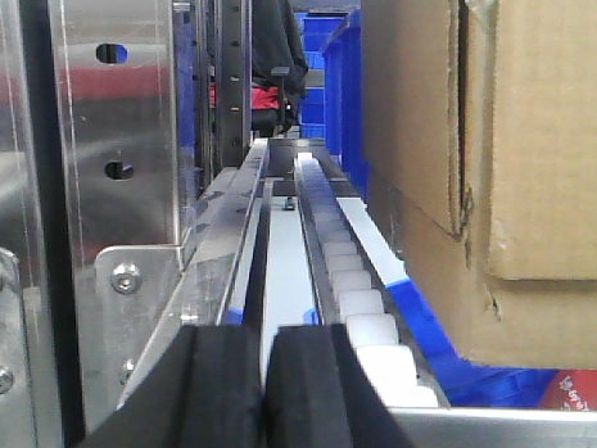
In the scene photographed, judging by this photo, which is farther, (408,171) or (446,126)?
(408,171)

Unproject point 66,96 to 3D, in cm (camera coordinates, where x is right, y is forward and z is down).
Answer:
(-9.5, 25.5, -5.2)

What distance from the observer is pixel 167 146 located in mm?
265

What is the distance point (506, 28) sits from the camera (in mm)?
225

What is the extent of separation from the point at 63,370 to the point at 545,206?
21.8 centimetres

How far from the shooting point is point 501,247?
23.4cm

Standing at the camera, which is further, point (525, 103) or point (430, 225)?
point (430, 225)

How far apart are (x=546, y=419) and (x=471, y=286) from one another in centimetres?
7.4

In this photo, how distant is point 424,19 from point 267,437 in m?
0.25

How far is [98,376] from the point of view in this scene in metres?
0.30

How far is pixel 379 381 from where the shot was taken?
21.0 cm

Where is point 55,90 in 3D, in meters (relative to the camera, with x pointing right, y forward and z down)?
(-0.102, 0.260, -0.056)

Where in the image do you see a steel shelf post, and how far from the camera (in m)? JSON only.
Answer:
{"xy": [50, 94], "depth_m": 0.265}

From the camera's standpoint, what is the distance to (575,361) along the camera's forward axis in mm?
264

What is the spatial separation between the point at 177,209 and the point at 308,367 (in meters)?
0.19

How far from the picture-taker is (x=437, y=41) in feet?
0.89

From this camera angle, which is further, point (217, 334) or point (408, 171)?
point (408, 171)

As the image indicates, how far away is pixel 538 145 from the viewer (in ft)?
0.73
